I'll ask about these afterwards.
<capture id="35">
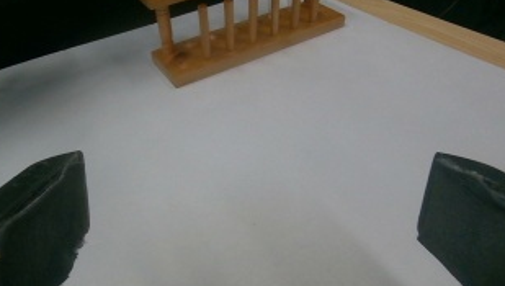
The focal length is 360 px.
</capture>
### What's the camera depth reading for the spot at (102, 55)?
~43.2 centimetres

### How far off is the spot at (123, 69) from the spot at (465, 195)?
~39.4 centimetres

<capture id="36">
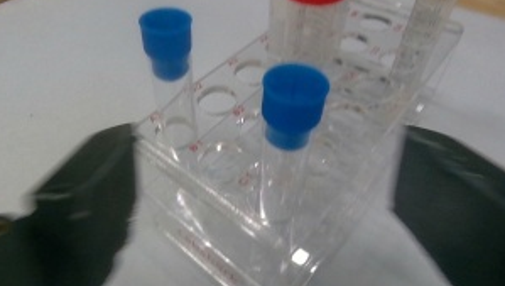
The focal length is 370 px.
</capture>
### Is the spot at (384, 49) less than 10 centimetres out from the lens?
No

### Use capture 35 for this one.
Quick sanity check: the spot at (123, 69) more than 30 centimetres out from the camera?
Yes

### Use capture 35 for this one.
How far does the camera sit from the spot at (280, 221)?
~25.3 centimetres

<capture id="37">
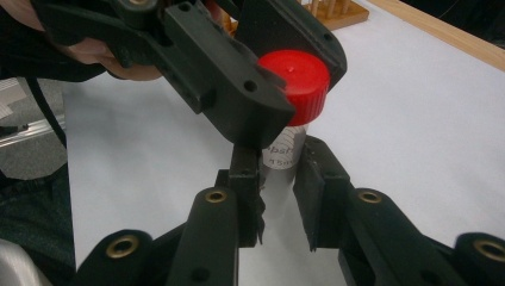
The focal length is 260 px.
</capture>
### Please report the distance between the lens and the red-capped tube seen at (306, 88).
~6.7 centimetres

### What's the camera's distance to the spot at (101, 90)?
~31.3 centimetres

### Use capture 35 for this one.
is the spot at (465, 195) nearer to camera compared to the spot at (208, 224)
Yes

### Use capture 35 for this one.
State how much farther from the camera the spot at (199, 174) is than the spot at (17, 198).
~22.3 centimetres

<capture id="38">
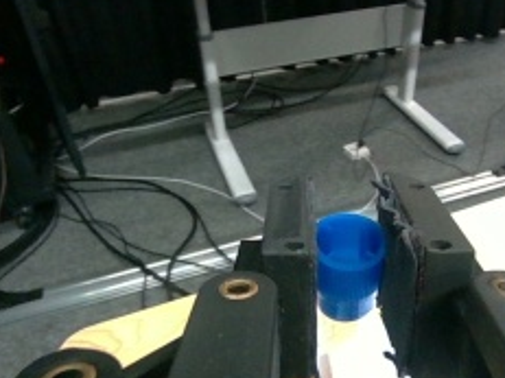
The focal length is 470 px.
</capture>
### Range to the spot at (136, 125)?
~181.7 centimetres

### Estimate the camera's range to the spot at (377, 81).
~198.0 centimetres

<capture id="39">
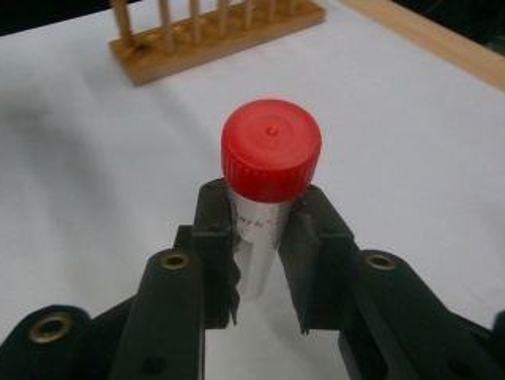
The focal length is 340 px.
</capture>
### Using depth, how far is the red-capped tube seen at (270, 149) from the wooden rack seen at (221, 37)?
~33.2 centimetres

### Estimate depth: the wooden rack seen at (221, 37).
~35.1 centimetres

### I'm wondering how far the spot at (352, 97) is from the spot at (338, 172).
~9.5 centimetres

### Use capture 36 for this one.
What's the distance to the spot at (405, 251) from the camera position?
~18.7 centimetres

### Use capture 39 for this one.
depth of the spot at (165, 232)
~23.0 centimetres

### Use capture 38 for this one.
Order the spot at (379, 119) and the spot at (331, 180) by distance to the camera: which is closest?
The spot at (331, 180)

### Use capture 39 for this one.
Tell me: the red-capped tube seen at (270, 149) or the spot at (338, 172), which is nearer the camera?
The red-capped tube seen at (270, 149)

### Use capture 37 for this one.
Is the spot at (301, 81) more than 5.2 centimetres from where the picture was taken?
Yes

